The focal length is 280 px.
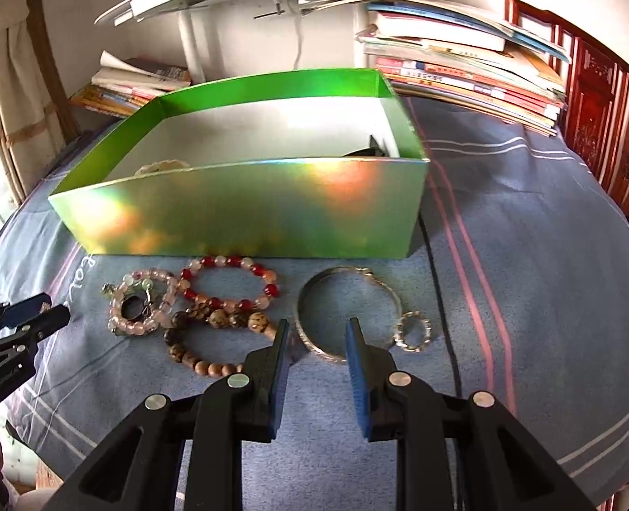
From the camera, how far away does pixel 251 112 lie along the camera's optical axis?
0.956 feet

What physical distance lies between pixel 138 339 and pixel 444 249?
0.211 m

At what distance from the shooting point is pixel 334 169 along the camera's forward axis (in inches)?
4.88

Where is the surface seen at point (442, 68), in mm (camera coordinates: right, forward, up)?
(165, 275, 245)

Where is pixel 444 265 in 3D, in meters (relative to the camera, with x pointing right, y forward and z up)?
(0.085, 0.168, -0.006)

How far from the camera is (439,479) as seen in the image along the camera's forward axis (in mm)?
39

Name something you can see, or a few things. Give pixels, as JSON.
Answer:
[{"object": "small silver ring", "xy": [412, 332]}, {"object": "silver bangle", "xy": [345, 310]}, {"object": "brown bead bracelet", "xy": [206, 339]}]

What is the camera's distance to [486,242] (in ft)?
0.578

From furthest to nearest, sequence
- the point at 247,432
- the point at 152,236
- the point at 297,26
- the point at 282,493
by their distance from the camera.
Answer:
the point at 297,26, the point at 152,236, the point at 282,493, the point at 247,432

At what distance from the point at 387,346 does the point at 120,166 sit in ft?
0.979

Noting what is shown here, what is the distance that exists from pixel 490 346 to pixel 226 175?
0.169 metres

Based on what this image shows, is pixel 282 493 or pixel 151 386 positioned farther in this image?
pixel 151 386

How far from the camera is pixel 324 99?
0.904 ft

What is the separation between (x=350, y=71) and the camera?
0.247m

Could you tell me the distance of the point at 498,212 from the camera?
194 millimetres

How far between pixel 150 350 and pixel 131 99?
546 millimetres

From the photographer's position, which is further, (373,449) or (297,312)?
(297,312)

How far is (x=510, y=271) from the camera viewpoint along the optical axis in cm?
15.8
